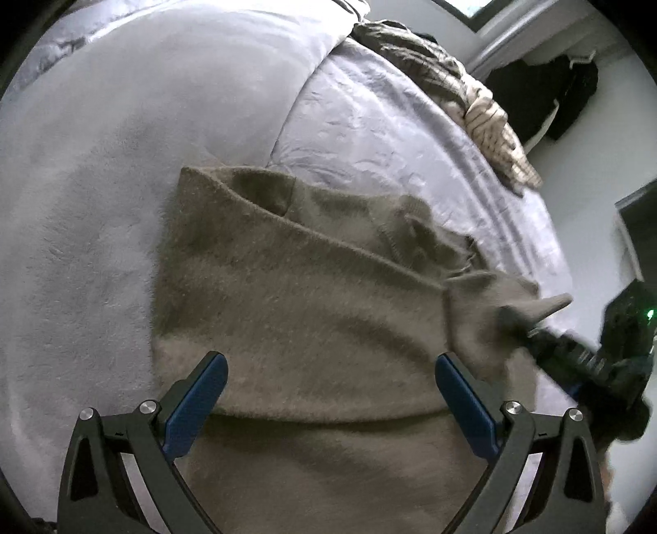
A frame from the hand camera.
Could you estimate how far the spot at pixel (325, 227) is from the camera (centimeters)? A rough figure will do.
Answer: about 21 cm
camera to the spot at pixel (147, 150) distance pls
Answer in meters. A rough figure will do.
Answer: about 0.14 m
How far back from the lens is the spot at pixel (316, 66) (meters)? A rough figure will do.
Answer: about 0.31 m
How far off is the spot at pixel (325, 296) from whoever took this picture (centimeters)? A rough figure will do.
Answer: about 19 cm
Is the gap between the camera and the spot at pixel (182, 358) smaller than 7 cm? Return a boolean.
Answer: false
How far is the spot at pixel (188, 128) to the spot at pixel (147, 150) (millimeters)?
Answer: about 43 mm
